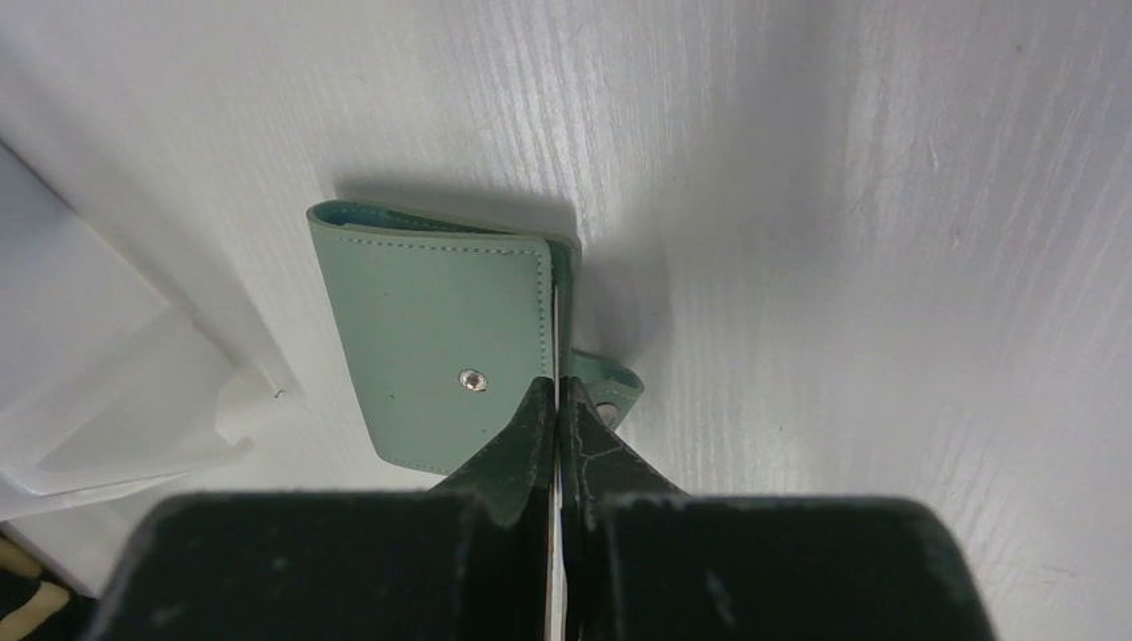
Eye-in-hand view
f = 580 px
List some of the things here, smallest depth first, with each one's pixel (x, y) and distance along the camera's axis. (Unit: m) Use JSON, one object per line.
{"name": "green leather wallet", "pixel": [445, 325], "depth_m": 0.173}
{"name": "white plastic container", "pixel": [108, 390], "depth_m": 0.199}

